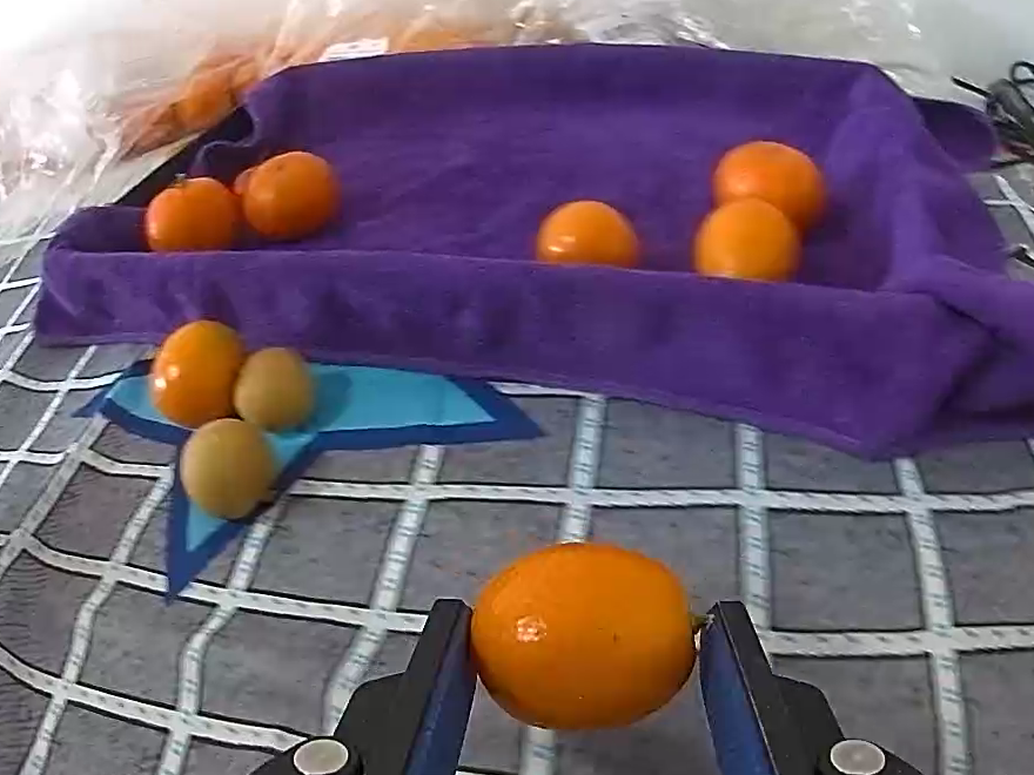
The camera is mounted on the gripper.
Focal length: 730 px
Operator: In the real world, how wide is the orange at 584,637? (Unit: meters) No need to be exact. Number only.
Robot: 0.03
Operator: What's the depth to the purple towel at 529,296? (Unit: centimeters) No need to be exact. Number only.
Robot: 19
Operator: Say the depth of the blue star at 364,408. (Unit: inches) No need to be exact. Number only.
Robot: 8
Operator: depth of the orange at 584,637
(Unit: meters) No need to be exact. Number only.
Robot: 0.10
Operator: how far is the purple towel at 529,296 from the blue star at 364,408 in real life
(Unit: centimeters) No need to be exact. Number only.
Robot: 6
